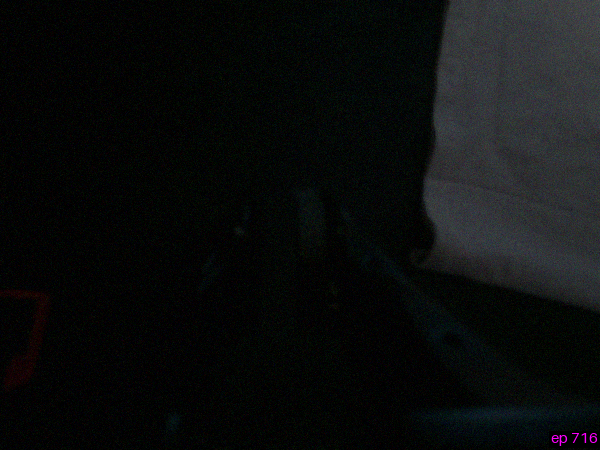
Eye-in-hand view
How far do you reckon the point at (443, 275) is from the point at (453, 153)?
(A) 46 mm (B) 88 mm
B
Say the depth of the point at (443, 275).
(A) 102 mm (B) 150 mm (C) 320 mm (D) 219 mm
D
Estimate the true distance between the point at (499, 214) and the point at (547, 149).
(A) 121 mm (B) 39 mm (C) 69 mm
C
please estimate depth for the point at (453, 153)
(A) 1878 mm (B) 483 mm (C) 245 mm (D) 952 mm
C
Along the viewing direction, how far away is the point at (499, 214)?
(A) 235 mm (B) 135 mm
A
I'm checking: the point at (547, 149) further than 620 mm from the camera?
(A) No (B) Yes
A
